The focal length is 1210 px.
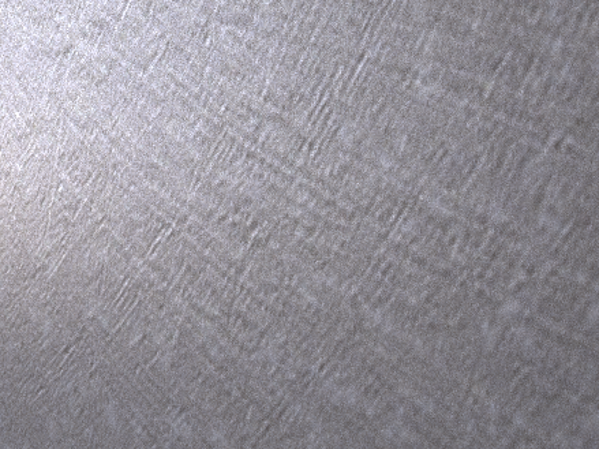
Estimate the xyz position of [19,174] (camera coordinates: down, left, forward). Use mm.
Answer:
(-24, 132, 566)

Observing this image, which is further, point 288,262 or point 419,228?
point 288,262

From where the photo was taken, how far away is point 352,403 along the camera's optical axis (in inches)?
14.8

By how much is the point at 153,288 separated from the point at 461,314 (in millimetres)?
163

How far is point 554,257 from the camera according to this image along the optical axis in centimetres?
32

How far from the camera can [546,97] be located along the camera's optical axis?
0.32 metres

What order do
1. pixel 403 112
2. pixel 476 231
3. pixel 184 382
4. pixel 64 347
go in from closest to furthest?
1. pixel 476 231
2. pixel 403 112
3. pixel 184 382
4. pixel 64 347

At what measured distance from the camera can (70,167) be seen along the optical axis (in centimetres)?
53

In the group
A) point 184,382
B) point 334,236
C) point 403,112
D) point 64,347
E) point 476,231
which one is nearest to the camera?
point 476,231

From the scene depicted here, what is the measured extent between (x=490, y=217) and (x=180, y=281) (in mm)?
156

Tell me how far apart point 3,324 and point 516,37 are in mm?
333

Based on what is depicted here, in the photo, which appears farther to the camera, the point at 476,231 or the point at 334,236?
the point at 334,236

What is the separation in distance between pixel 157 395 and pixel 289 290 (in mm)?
91

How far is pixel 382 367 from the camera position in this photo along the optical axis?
0.37 metres

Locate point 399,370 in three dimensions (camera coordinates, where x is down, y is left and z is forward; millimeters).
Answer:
(42, -29, 361)

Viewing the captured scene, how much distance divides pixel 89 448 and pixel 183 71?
0.54ft

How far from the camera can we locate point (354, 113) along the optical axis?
378mm

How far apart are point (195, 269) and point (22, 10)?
0.64 ft

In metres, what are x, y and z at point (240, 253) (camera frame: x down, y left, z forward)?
(0.01, 0.02, 0.42)

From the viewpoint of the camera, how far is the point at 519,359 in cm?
33

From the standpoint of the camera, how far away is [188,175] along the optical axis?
0.45 meters

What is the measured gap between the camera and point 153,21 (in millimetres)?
474

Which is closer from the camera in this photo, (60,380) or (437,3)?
(437,3)
